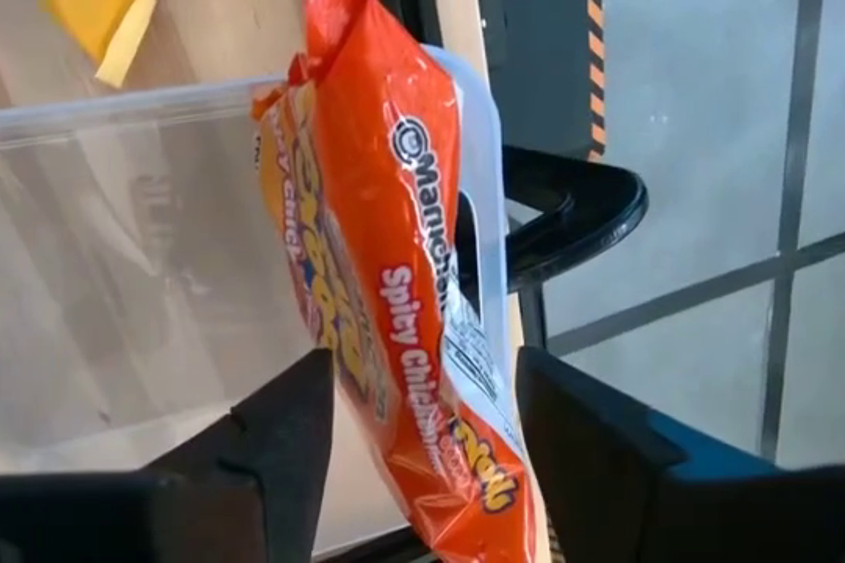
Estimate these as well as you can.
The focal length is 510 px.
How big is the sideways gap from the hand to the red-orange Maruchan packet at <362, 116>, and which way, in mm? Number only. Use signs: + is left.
15
